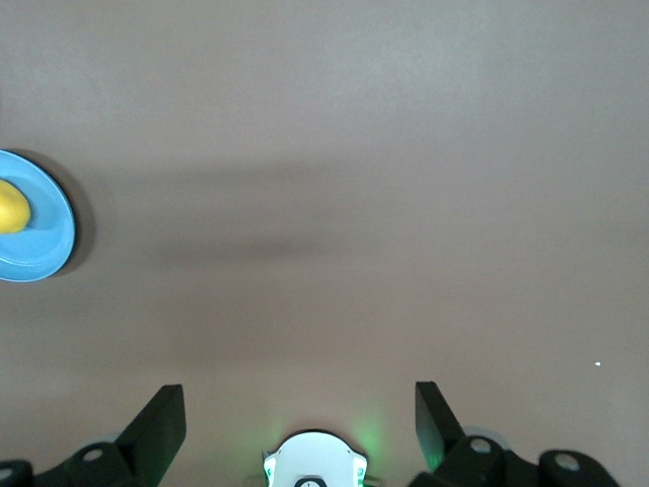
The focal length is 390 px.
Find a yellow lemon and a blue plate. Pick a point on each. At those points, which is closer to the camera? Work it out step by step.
Yellow lemon: at (14, 207), depth ≈ 53.1 cm
Blue plate: at (34, 253), depth ≈ 59.1 cm
Compare the depths: 53.1 < 59.1
Answer: yellow lemon
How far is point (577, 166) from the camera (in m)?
0.53
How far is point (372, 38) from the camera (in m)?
0.48
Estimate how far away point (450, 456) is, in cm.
10.3
